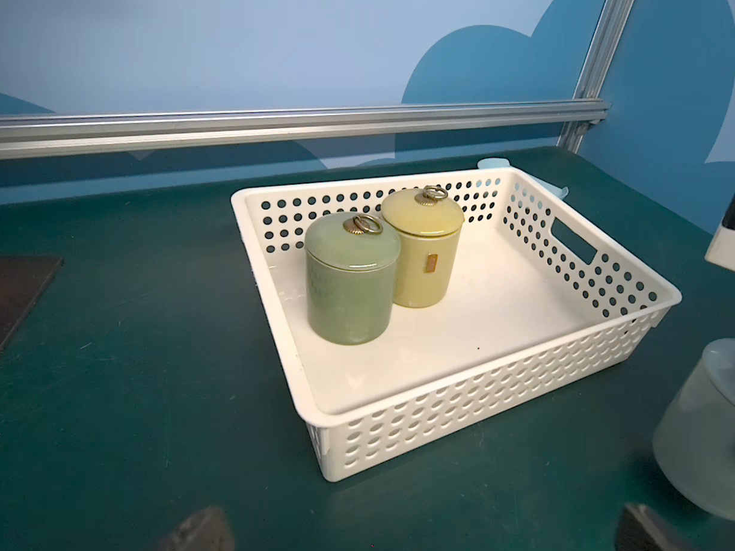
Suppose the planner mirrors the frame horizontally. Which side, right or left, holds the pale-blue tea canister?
left
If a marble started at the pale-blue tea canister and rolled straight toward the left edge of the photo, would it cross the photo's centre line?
yes
